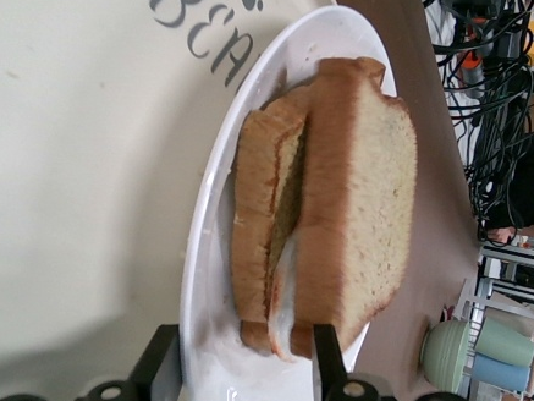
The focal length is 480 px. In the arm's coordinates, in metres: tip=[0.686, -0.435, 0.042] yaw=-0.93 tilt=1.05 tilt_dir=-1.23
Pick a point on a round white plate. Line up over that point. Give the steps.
Round white plate: at (237, 399)
Spot straight below the gripper: (157, 312)
Error right in the image: about 0.024 m
Error up in the image: about -0.055 m
Image right, in the arm's axes = (cos(yaw), sin(yaw)) = (cos(-0.93), sin(-0.93)) = (0.598, -0.802)
Image up, in the arm's axes = (-sin(yaw), cos(yaw)) = (0.802, 0.598)
Move = error right * image right + error up * image up = 0.024 * (0.598, -0.802) + (-0.055) * (0.802, 0.598) = (-0.030, -0.052) m
Goal = tip + move = (0.686, -0.435) + (-0.030, -0.052) = (0.656, -0.487) m
Length of the move = sqrt((-0.030)^2 + (-0.052)^2) = 0.060 m
Lined up already (within 0.02 m)? 0.060 >= 0.02, so no
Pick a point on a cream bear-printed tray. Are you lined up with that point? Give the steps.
Cream bear-printed tray: at (42, 115)
Spot straight below the gripper: (157, 312)
Error right in the image: about -0.030 m
Error up in the image: about 0.085 m
Image right, in the arm's axes = (cos(yaw), sin(yaw)) = (cos(-0.93), sin(-0.93)) = (0.598, -0.802)
Image up, in the arm's axes = (-sin(yaw), cos(yaw)) = (0.802, 0.598)
Move = error right * image right + error up * image up = -0.030 * (0.598, -0.802) + 0.085 * (0.802, 0.598) = (0.050, 0.075) m
Goal = tip + move = (0.686, -0.435) + (0.050, 0.075) = (0.736, -0.360) m
Length of the move = sqrt(0.050^2 + 0.075^2) = 0.090 m
Lined up (within 0.02 m)? 0.090 >= 0.02, so no
